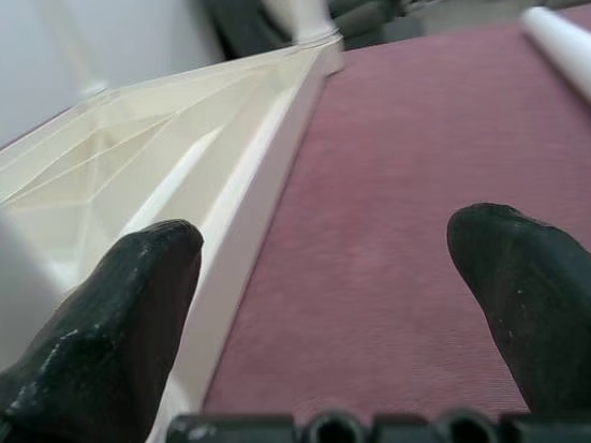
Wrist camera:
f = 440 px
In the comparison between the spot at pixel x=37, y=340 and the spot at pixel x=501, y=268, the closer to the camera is the spot at pixel x=37, y=340.
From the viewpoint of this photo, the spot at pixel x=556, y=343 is 69 mm away.
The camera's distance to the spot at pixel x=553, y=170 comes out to 248 mm.
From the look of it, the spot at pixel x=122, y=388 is 64 mm from the camera.
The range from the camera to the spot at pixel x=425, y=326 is 183 mm.
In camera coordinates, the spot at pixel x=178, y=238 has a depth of 87 mm.
